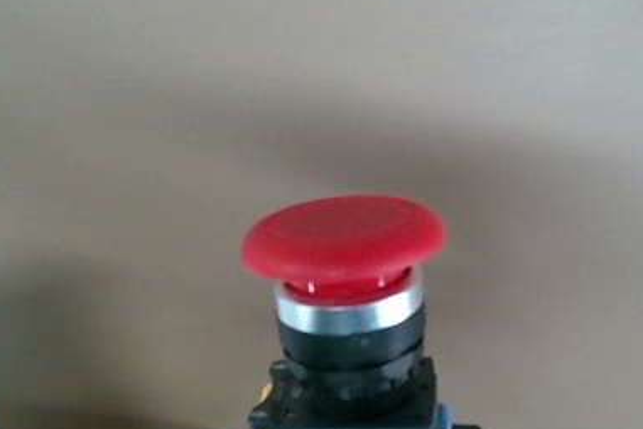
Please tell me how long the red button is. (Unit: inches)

I make the red button about 1.6 inches.

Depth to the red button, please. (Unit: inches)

About 5.1 inches.

